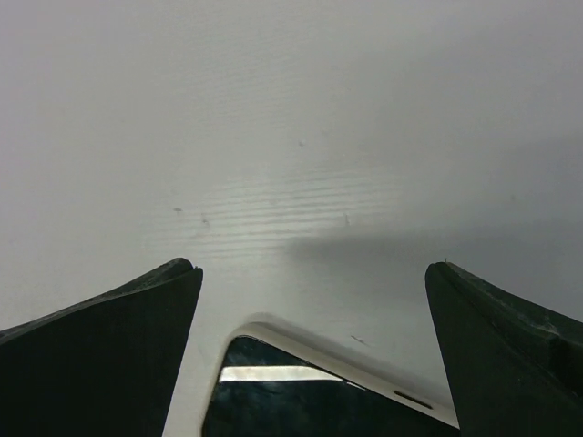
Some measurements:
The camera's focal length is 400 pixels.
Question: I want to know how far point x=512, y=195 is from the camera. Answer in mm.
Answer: 179

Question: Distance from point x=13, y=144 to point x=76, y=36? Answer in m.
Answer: 0.081

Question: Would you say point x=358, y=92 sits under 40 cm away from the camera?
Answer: yes

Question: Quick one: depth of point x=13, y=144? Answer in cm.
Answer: 26.4

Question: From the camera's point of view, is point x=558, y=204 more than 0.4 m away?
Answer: no

